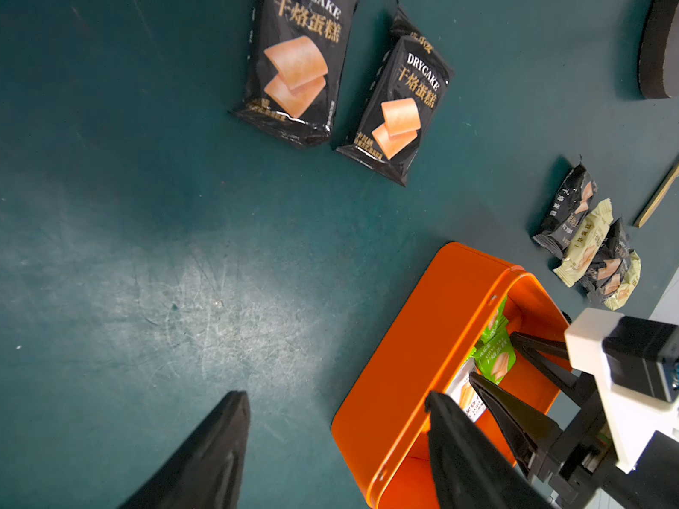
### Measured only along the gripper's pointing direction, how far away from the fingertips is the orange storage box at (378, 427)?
6.0cm

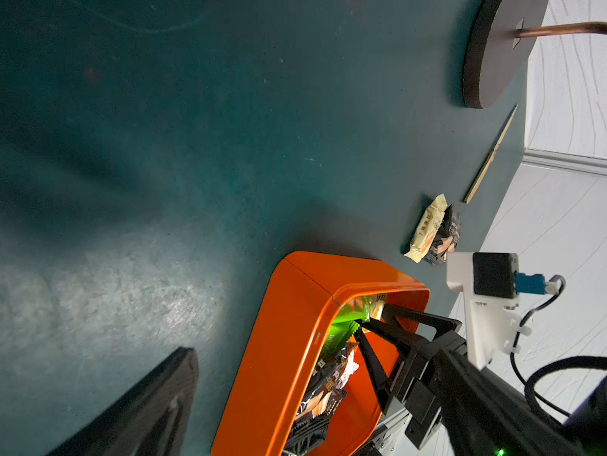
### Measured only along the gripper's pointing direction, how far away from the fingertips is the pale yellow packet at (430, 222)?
23.2cm

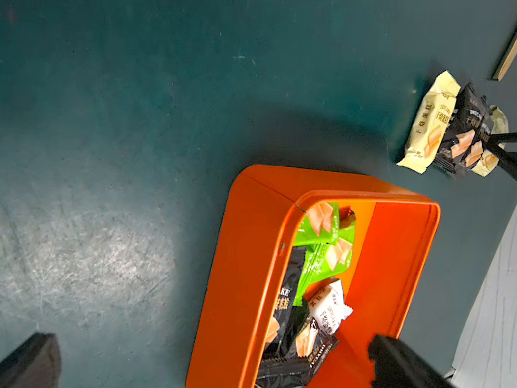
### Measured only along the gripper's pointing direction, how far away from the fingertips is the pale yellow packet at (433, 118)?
23.6cm

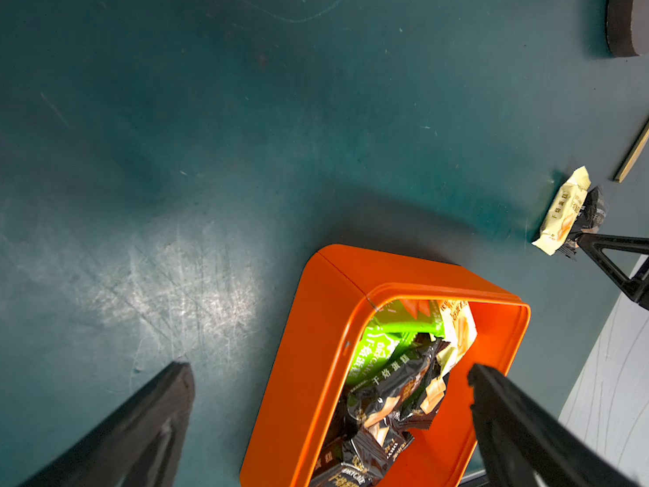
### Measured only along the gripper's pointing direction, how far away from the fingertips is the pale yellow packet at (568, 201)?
22.0cm

